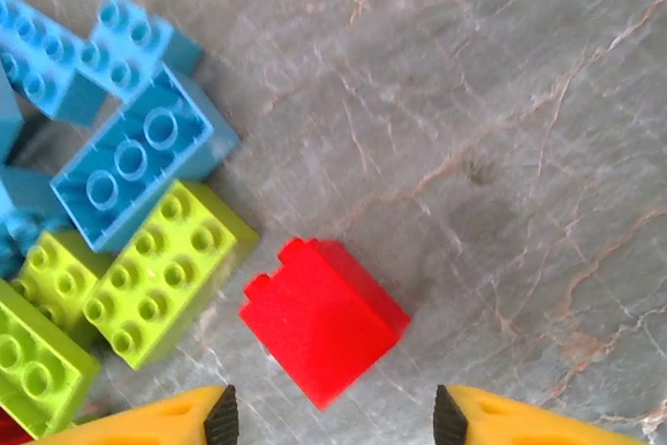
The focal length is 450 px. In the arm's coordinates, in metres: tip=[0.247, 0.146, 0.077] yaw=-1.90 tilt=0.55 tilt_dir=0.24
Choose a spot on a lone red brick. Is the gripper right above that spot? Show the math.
Lone red brick: pixel (324, 319)
Going straight down, the gripper lands at: (373, 363)
Error right in the image ≈ -0.015 m
Error up in the image ≈ 0.012 m
Image right, in the arm's axes = (cos(yaw), sin(yaw)) = (cos(-1.90), sin(-1.90)) = (-0.323, -0.946)
Image up, in the arm's axes = (-sin(yaw), cos(yaw)) = (0.946, -0.323)
Move = error right × image right + error up × image up = -0.015 × (-0.323, -0.946) + 0.012 × (0.946, -0.323) = (0.016, 0.010) m
Target = tip + move = (0.247, 0.146) + (0.016, 0.010) = (0.263, 0.156) m
Length of the move = √(0.016² + 0.010²) = 0.019 m
Lined up (within 0.02 m)? 0.019 < 0.02, so yes
